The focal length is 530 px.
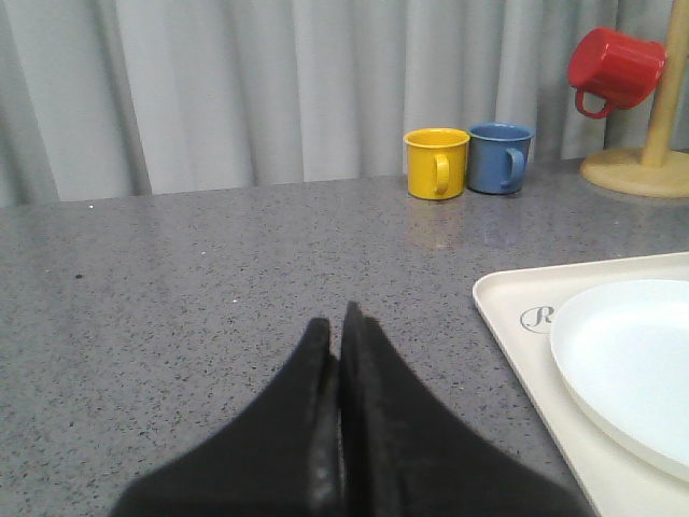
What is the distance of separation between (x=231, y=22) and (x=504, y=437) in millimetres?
536

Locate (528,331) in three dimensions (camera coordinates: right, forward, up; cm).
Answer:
(13.5, 39.1, -7.1)

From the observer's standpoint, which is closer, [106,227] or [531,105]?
[106,227]

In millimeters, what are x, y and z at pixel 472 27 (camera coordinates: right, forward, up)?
(158, 662, 258)

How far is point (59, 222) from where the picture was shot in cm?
62.9

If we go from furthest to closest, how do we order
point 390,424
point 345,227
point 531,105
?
point 531,105 → point 345,227 → point 390,424

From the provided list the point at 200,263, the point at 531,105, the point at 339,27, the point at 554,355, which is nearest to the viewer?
the point at 554,355

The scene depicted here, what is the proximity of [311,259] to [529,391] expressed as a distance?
24.8cm

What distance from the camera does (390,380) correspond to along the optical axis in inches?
3.49

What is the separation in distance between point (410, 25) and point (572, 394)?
481 millimetres

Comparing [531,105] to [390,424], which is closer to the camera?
[390,424]

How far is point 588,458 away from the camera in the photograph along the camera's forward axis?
288 millimetres

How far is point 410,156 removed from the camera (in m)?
0.63

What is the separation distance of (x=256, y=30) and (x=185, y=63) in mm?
93

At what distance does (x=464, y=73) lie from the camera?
68.5 cm

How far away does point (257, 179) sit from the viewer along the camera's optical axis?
0.72 meters

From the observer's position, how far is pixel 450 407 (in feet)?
1.11

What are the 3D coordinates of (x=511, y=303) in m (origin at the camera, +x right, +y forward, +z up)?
(0.134, 0.425, -0.055)

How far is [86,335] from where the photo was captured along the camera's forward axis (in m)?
0.42

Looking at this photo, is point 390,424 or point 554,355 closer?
point 390,424

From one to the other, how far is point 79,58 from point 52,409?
1.426ft

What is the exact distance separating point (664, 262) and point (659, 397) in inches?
7.10

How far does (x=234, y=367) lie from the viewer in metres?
0.37
